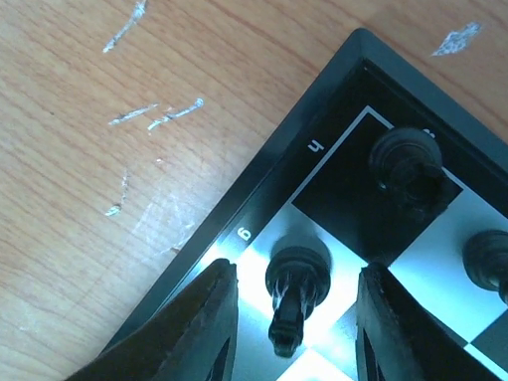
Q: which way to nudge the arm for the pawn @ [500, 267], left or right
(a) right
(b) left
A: a
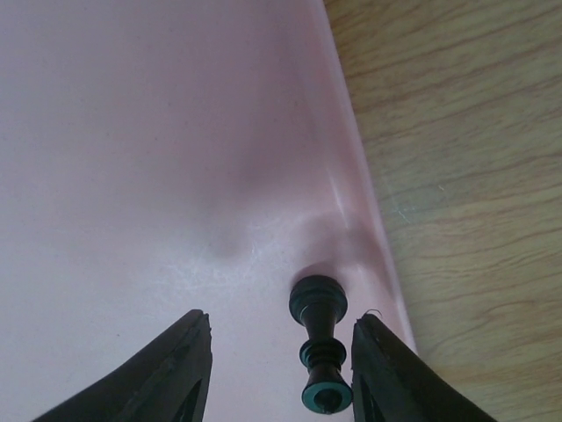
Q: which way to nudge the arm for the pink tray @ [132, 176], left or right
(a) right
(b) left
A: b
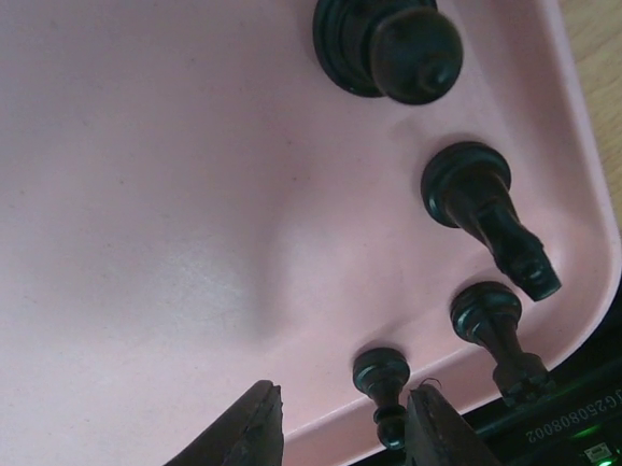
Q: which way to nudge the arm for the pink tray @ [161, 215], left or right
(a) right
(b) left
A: b
